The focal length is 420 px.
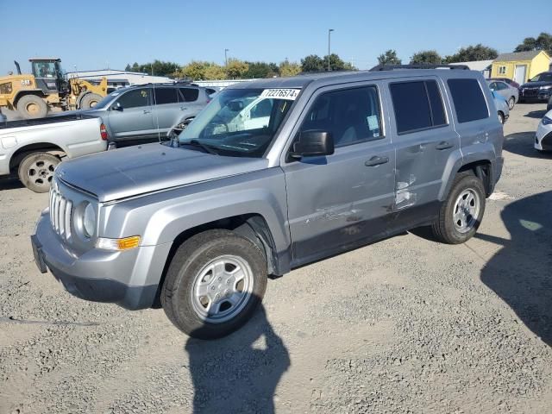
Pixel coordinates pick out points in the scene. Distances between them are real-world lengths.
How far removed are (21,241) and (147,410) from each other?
3.80 metres

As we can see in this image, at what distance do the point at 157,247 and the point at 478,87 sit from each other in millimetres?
4067

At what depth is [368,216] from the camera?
3850mm

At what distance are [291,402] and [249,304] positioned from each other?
92cm

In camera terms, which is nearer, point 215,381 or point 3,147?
point 215,381

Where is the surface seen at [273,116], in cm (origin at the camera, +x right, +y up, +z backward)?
(-2, 76, -351)

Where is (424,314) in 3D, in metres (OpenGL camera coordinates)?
(1.25, -0.90, -3.50)

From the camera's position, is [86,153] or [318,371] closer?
[318,371]

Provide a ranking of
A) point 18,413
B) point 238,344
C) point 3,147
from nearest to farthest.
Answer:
point 18,413, point 238,344, point 3,147

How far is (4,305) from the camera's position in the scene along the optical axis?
380 centimetres

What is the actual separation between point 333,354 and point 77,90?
77.5 feet

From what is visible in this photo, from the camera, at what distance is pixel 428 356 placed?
2.97m

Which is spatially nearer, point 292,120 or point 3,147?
point 292,120

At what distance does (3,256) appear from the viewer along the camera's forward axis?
4891 mm

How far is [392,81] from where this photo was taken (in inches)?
157

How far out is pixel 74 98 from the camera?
73.3 feet

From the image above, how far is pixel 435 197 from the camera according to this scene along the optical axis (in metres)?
4.37

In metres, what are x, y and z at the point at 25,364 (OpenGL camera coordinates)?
(-1.81, -1.14, -3.01)

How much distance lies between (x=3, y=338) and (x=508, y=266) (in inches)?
184

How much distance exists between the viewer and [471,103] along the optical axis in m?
4.68

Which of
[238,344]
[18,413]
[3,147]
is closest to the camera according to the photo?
[18,413]

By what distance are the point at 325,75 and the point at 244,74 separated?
68.6m

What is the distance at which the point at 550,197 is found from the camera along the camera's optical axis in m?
6.52
